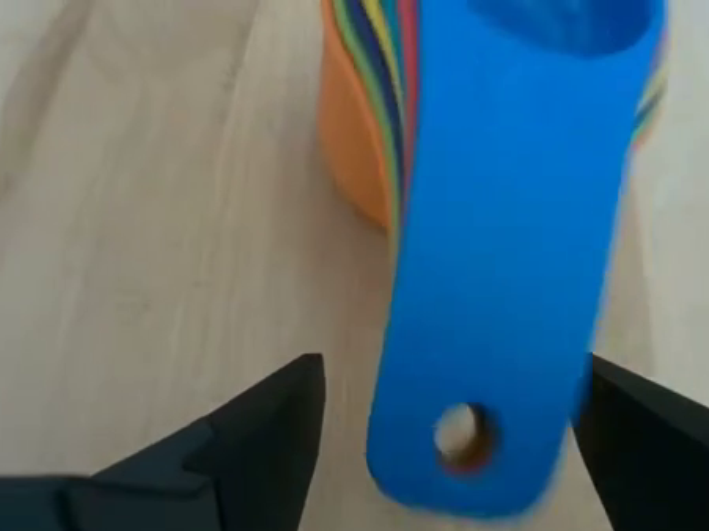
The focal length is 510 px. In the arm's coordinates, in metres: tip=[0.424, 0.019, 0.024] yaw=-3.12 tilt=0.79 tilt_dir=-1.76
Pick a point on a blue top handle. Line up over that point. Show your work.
Blue top handle: pixel (494, 299)
Going straight down, the gripper lands at: (442, 372)
Gap right in the picture ≈ -0.004 m
Gap up in the picture ≈ 0.001 m
Picture right, in the arm's axes = (cos(yaw), sin(yaw)) = (cos(-3.12), sin(-3.12)) = (-1.000, -0.022)
Picture up, in the arm's axes = (-sin(yaw), cos(yaw)) = (0.022, -1.000)
Move = gap right × picture right + gap up × picture up = -0.004 × (-1.000, -0.022) + 0.001 × (0.022, -1.000) = (0.004, -0.001) m
Target = tip + move = (0.424, 0.019) + (0.004, -0.001) = (0.428, 0.018) m
Distance to move = √(0.004² + (-0.001)²) = 0.004 m
Lined up before the move (within 0.02 m)? 0.004 < 0.02, so yes
